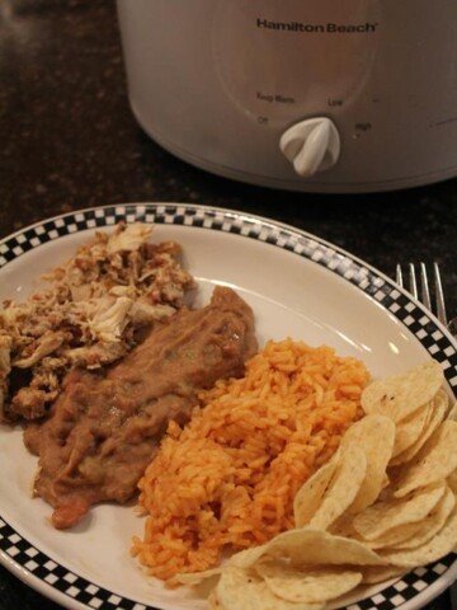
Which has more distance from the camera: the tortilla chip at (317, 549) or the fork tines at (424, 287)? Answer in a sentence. Between the fork tines at (424, 287) and the tortilla chip at (317, 549), the one lying at greater depth is the fork tines.
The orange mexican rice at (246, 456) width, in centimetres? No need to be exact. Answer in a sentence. Side to side, the width of the orange mexican rice at (246, 456) is about 7 cm.
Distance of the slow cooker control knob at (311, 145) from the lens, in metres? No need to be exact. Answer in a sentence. From where the picture was taken, the slow cooker control knob at (311, 145) is about 0.70 m away.
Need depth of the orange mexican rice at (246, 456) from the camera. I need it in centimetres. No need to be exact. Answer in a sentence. From where the picture was taken, the orange mexican rice at (246, 456) is about 63 cm away.
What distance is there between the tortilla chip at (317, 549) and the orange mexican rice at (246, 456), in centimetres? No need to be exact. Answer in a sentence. The estimated distance from the orange mexican rice at (246, 456) to the tortilla chip at (317, 549) is 8 cm.
